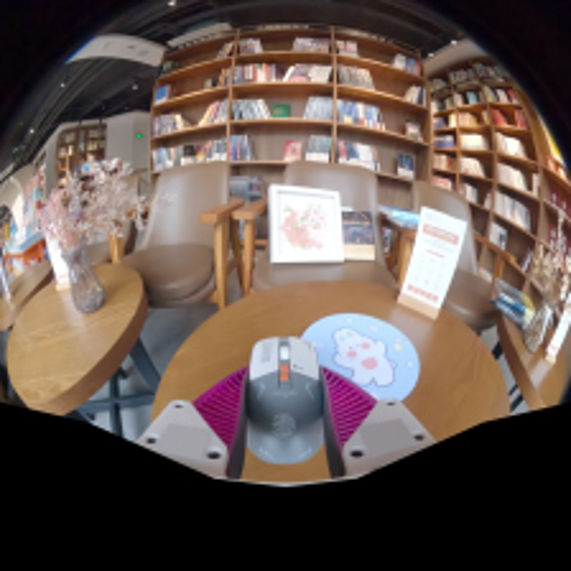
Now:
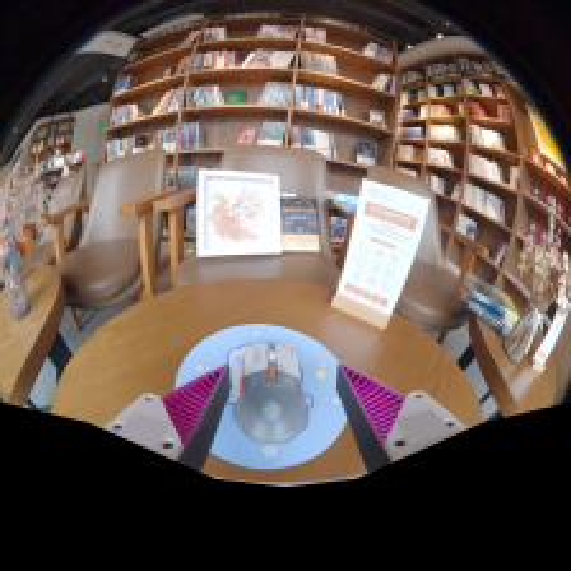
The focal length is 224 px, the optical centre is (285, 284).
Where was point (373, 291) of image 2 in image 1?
[428, 290]
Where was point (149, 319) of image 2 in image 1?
[258, 310]
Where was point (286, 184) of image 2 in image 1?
[344, 199]
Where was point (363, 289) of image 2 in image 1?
[420, 288]
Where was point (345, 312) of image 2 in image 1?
[407, 306]
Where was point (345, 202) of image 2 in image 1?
[398, 217]
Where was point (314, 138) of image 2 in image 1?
[359, 152]
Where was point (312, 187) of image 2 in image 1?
[366, 202]
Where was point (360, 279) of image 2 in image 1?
[419, 281]
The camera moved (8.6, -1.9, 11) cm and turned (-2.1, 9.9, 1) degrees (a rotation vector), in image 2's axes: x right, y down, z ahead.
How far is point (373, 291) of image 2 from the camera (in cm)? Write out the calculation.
In image 1: (428, 290)
Lens distortion: too large to triangulate
Depth: about 33.8 cm
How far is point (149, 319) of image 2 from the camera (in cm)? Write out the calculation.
In image 1: (258, 310)
Lens distortion: too large to triangulate
Depth: about 28.9 cm
